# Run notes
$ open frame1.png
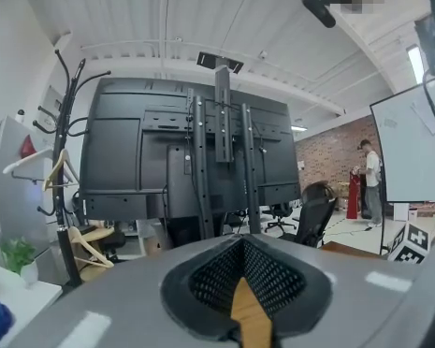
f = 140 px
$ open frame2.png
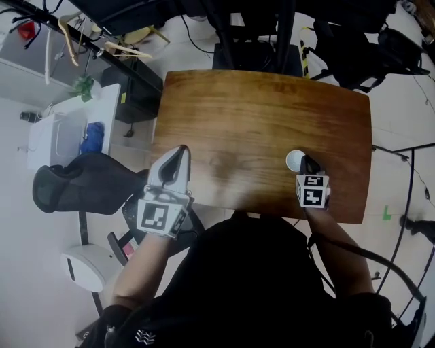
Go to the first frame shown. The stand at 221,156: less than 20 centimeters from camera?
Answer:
nope
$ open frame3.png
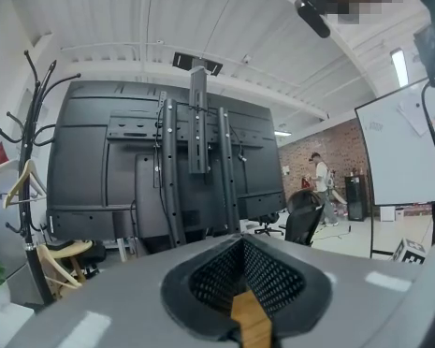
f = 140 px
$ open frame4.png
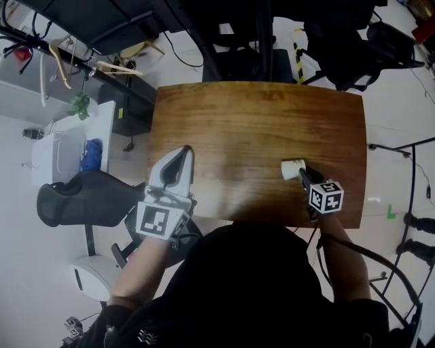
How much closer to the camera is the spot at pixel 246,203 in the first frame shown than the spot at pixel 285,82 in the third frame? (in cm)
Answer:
152.7 centimeters
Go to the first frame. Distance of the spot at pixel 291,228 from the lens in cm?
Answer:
262.6 centimeters
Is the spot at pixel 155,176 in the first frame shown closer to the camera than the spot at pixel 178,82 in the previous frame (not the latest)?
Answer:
yep
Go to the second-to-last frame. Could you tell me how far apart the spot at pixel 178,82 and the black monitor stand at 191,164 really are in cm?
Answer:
222.2 centimeters
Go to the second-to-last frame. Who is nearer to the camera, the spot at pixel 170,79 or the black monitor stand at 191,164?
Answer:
the black monitor stand at 191,164
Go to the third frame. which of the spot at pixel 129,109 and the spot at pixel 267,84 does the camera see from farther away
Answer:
the spot at pixel 267,84
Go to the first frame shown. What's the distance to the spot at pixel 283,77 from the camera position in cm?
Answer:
210.8 centimeters
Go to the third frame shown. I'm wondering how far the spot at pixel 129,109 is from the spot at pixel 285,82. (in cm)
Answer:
274.4 centimeters
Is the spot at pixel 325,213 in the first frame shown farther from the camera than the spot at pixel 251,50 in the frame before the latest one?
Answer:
nope
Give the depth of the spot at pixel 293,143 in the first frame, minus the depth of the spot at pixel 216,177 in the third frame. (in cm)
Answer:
21.0 centimeters
